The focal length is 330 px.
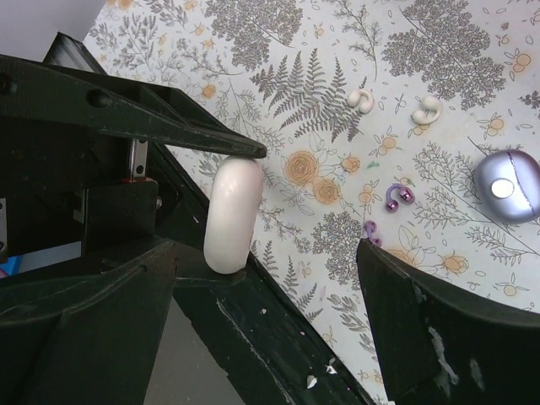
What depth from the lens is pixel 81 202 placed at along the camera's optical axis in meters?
0.188

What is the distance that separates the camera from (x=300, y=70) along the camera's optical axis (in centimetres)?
38.9

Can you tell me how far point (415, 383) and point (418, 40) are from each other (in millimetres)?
344

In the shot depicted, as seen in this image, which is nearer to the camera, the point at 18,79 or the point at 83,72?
the point at 18,79

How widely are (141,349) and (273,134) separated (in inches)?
12.73

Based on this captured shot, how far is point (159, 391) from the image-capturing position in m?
0.455

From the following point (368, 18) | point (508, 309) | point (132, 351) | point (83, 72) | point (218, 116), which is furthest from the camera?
point (218, 116)

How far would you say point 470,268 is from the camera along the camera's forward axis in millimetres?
303

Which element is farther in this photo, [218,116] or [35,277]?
[218,116]

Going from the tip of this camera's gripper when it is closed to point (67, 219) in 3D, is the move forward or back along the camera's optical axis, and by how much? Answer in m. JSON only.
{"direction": "forward", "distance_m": 0.041}

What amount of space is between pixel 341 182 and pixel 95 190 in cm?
24.8

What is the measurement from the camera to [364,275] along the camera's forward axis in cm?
14.2

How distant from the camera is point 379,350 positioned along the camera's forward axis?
0.401 ft

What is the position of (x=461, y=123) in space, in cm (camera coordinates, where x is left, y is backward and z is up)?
(-18.2, -31.3, 7.9)

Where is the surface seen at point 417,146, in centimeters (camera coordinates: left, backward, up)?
(-14.6, -32.8, 6.0)

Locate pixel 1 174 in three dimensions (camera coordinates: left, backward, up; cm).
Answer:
(11.9, -14.5, 1.4)

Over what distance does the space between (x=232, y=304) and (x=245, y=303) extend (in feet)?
0.063

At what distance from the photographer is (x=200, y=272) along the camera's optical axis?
189 millimetres

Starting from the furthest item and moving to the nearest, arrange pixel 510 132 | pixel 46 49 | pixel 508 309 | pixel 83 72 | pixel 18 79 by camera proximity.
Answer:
pixel 46 49, pixel 510 132, pixel 83 72, pixel 18 79, pixel 508 309

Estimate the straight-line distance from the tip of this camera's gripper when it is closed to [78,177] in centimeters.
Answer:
10.9

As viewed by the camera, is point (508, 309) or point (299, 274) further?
point (299, 274)

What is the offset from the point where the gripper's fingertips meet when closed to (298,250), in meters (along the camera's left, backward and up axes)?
(-0.033, -0.227, -0.031)

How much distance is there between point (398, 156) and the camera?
1.102 ft

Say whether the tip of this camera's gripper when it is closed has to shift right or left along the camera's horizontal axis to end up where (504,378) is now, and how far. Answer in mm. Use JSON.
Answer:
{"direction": "right", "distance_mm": 44}

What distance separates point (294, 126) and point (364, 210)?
0.415ft

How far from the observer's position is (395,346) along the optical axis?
10.6 cm

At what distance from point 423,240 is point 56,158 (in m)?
0.306
